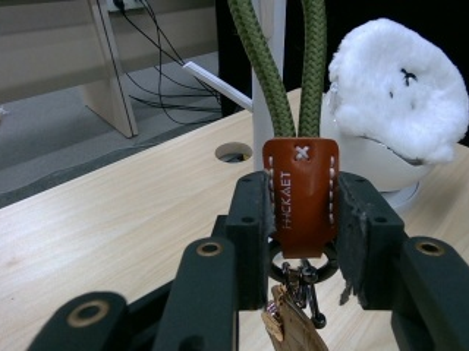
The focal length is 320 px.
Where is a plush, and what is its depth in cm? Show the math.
Location: (399, 89)
Edges: (331, 60), (467, 122)
Size in pixels = √((467 - 331)² + (122 - 60)²) = 149 px
Real size ≈ 14.4 cm
Depth = focal length · real size / size in pixels = 320 · 14.4 / 149 = 30.9 cm
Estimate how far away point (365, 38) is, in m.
0.28
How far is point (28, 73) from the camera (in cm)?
119.2
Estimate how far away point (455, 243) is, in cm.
30.7
